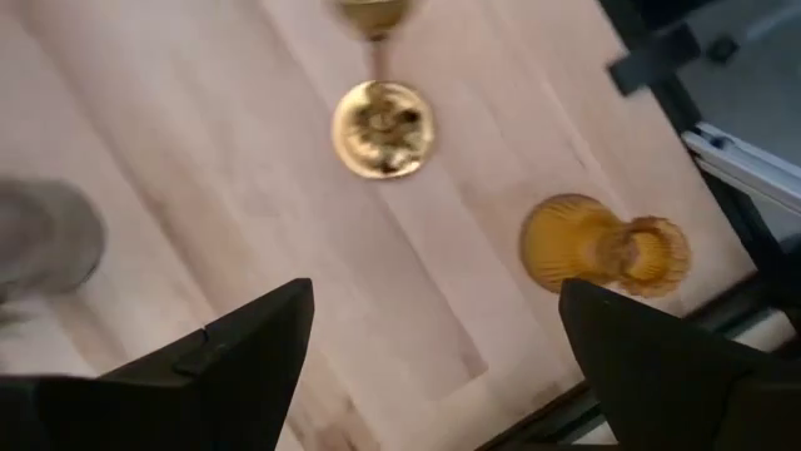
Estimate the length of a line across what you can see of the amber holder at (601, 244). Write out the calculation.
True size ≈ 10.4 cm
Edge pixels: (519, 241), (690, 250)
Apparent size = √((690 - 519)² + (250 - 241)²) = 171 px
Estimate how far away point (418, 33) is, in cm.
27.8
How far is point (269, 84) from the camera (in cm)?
27.6
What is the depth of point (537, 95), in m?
0.28
